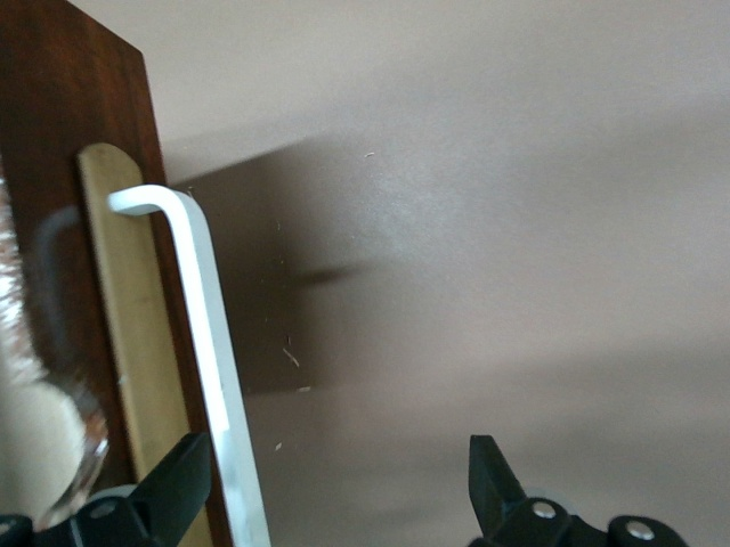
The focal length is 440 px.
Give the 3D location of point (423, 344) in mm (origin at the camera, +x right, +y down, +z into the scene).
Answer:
(36, 43, 287)

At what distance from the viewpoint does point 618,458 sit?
0.259 metres

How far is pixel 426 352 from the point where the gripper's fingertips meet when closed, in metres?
0.132

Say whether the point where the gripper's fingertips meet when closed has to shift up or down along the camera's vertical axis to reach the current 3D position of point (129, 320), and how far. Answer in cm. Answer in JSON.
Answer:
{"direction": "up", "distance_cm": 4.7}

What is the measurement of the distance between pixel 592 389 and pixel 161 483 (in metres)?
0.237

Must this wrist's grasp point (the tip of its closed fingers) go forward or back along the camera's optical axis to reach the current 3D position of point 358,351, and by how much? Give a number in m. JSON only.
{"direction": "forward", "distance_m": 0.135}

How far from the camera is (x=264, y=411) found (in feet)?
1.046

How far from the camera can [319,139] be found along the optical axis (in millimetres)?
300

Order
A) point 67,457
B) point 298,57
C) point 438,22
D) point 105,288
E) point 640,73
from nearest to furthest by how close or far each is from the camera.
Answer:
point 67,457 < point 105,288 < point 640,73 < point 438,22 < point 298,57

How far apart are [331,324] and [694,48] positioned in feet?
0.869

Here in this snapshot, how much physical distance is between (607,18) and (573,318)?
0.570ft

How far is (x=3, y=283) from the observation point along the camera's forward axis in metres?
0.130

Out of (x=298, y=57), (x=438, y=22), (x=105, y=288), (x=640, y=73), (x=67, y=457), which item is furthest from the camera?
(x=298, y=57)

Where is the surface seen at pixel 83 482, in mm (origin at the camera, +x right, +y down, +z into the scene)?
(-89, 64, 137)

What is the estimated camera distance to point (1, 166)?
0.137 meters

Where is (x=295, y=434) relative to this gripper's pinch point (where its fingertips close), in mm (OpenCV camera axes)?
(-41, 49, 149)

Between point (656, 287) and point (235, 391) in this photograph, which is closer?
point (235, 391)

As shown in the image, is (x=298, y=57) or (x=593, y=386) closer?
(x=593, y=386)

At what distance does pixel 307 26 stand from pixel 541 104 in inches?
6.45

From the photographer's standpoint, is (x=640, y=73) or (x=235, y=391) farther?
(x=640, y=73)

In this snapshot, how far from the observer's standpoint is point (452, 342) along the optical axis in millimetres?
282

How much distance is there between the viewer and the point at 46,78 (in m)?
0.159

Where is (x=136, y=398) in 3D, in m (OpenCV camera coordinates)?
(-0.082, 0.043, 0.156)

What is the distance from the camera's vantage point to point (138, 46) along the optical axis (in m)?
0.336

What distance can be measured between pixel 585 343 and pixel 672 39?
0.177 meters

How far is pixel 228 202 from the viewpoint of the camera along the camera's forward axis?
1.050 feet

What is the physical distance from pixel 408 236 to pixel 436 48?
0.392 feet
